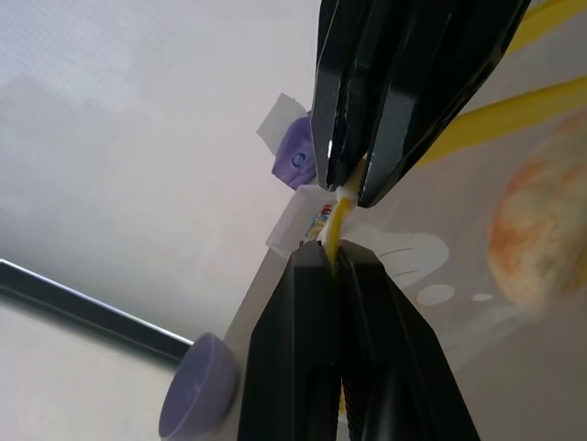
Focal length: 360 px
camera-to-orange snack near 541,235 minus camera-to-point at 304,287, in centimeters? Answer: 15.0 cm.
